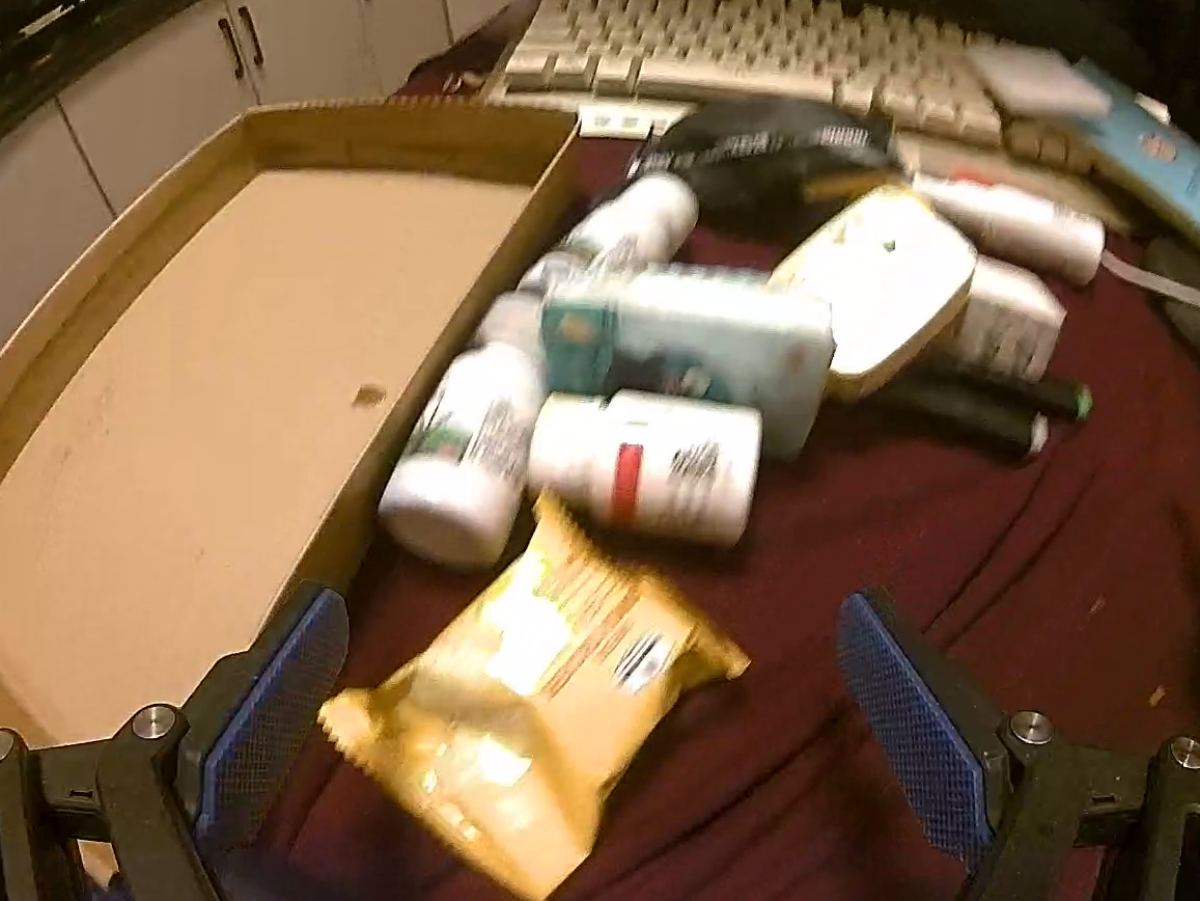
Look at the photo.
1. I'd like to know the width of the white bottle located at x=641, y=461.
The breadth of the white bottle located at x=641, y=461 is about 1.3 in.
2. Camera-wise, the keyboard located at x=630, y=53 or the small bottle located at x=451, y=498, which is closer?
Checking the keyboard located at x=630, y=53 against the small bottle located at x=451, y=498, the one with less depth is the small bottle.
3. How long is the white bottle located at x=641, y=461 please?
Taking its longest dimension, the white bottle located at x=641, y=461 measures about 2.2 in.
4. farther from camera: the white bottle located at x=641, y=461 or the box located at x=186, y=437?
For the white bottle located at x=641, y=461 versus the box located at x=186, y=437, the deeper object is the box.
